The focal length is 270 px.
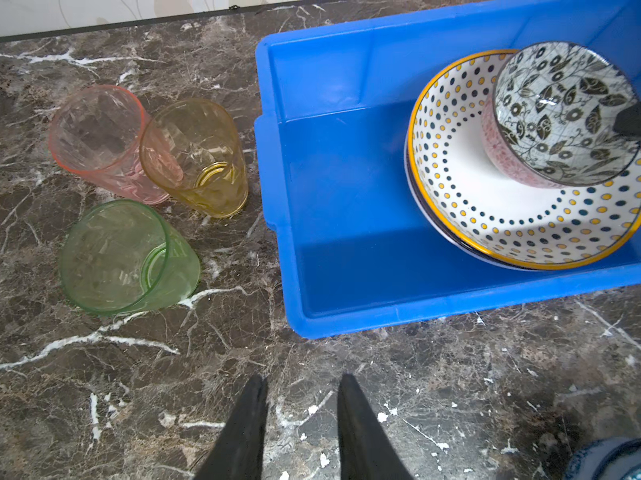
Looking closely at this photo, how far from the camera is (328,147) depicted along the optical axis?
1.037 feet

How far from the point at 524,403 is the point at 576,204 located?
7.10 inches

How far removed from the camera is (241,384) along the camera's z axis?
0.840 ft

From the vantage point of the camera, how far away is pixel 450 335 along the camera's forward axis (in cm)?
27.5

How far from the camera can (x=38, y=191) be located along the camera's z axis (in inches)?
11.73

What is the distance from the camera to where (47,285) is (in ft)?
0.89

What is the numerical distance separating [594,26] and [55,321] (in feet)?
2.03

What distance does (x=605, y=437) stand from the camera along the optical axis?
0.26 metres

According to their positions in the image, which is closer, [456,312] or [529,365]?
[456,312]

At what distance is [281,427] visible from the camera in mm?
248

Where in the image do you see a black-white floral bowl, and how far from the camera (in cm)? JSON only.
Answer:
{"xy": [560, 117], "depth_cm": 26.8}

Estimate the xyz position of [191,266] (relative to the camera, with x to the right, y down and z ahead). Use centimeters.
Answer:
(-12.3, 2.3, 24.7)

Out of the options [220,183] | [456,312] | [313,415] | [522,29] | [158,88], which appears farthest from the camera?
[158,88]

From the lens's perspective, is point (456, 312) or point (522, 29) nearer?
point (456, 312)

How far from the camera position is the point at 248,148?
1.046ft

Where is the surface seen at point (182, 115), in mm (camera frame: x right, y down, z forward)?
(-125, -105, 233)

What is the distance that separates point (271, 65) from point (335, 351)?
0.845 ft

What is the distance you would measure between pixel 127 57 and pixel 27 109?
5.70 inches
